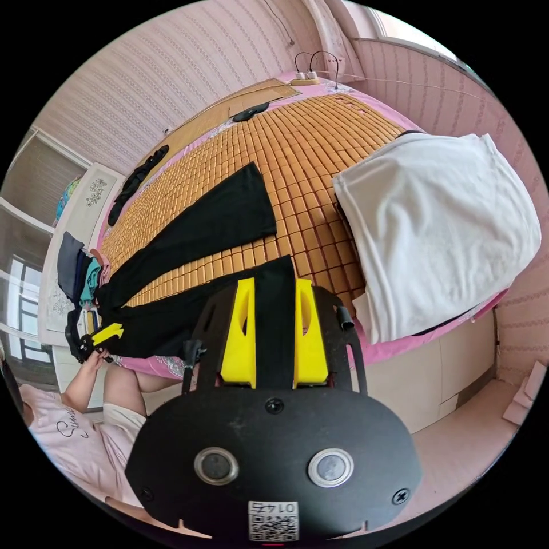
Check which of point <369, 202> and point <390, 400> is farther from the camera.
Of the pair point <369, 202> and point <390, 400>, the one farther out is point <390, 400>.

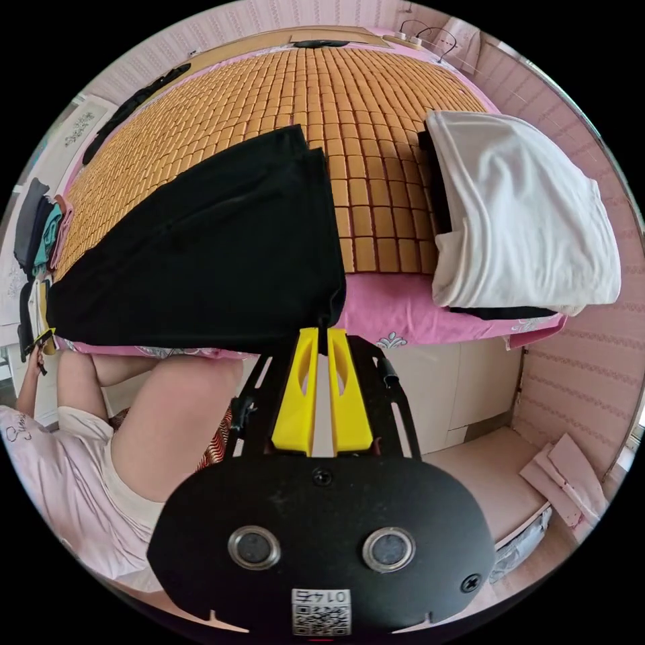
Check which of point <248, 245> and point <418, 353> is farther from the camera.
Of the pair point <248, 245> and point <418, 353>, the one farther out is point <418, 353>.

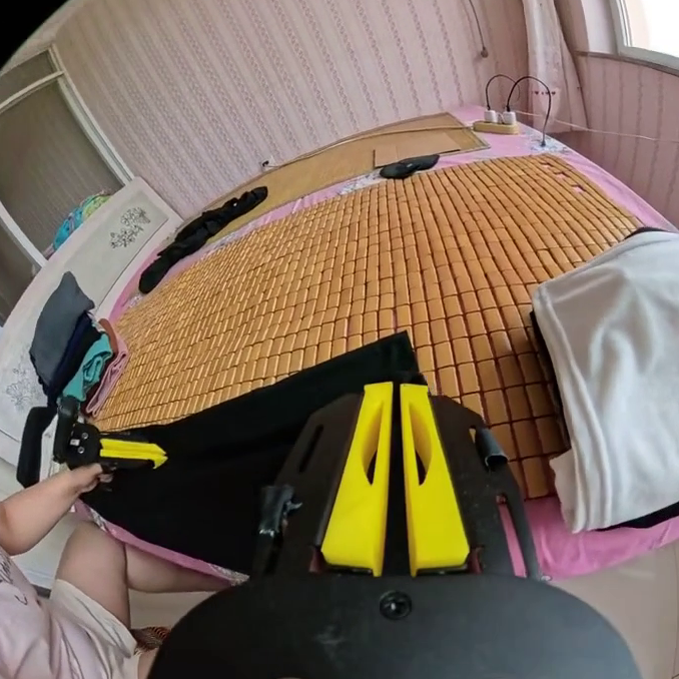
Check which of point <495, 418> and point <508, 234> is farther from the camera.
Of the pair point <495, 418> and point <508, 234>, the one farther out is point <508, 234>.

